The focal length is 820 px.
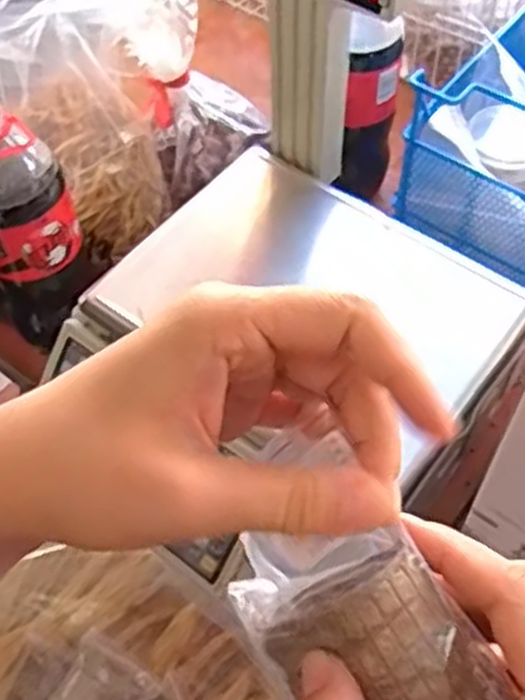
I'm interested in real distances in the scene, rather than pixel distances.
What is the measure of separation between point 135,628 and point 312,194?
0.489 m

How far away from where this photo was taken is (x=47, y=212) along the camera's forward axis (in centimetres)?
76.7

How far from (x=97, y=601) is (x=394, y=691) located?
2.226ft

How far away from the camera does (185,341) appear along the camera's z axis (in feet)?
0.794

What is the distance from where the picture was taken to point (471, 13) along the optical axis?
1039 millimetres

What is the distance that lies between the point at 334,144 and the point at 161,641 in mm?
543

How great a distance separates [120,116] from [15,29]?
0.195m

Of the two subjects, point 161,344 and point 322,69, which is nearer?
point 161,344

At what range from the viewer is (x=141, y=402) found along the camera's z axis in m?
0.240

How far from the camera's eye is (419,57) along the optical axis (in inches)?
42.91

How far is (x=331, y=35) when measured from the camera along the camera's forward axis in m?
0.751

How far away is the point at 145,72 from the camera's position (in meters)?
0.912

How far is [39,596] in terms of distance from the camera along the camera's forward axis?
88.9 centimetres

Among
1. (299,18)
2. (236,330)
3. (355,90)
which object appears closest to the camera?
(236,330)

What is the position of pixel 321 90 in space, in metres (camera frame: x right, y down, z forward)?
(0.059, -0.255, 0.796)

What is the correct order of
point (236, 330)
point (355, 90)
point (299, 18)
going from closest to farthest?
point (236, 330), point (299, 18), point (355, 90)

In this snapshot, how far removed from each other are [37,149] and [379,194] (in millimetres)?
409

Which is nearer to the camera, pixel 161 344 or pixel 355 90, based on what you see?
pixel 161 344

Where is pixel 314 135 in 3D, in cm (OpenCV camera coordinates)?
(5.3, -22.0, 83.2)

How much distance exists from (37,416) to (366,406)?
0.101 meters

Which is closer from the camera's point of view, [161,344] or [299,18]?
[161,344]

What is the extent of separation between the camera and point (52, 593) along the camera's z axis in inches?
35.00

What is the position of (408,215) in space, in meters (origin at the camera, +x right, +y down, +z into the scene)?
(0.162, -0.149, 0.899)
